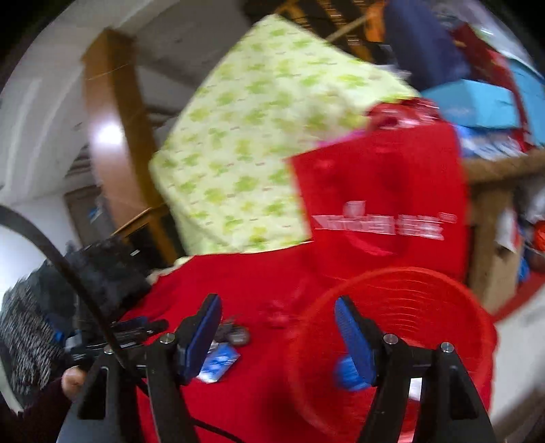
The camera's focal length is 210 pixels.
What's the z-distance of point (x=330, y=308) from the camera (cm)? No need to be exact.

about 28 cm

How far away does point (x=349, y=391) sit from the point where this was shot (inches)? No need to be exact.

about 9 in

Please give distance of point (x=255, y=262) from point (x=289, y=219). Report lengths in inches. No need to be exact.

about 12 in

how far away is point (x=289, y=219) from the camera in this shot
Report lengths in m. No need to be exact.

about 1.03 m

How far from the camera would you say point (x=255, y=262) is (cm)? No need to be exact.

about 86 cm

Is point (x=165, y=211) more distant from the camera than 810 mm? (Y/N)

Y

